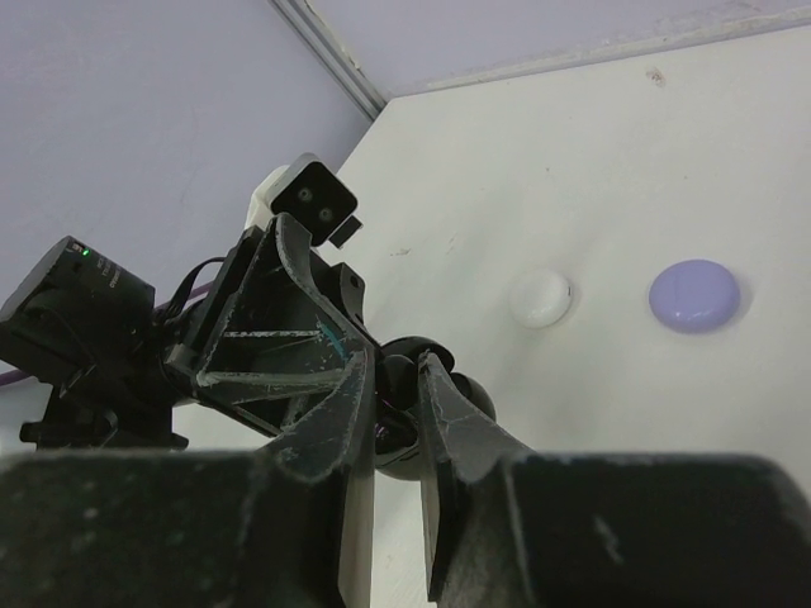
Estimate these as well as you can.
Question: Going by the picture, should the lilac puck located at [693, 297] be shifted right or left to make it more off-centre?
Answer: right

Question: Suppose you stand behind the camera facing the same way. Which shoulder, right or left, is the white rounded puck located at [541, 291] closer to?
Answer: right

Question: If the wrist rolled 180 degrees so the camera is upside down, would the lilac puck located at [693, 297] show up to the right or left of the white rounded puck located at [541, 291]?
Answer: left

